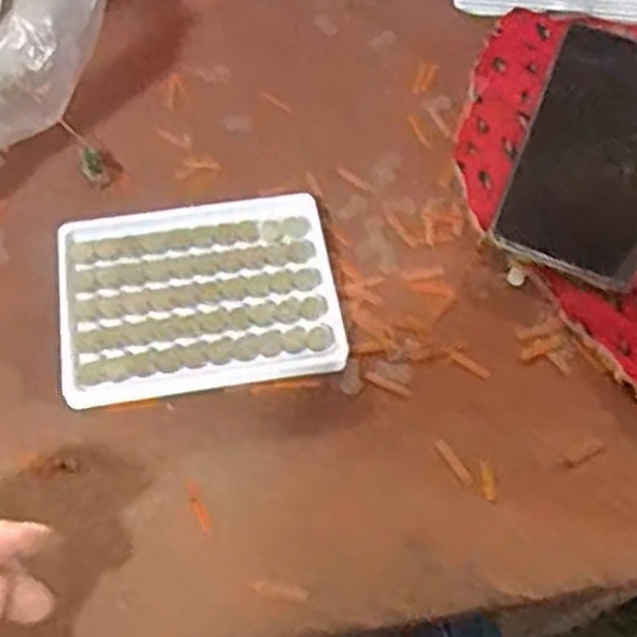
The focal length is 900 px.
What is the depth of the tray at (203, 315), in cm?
43.8
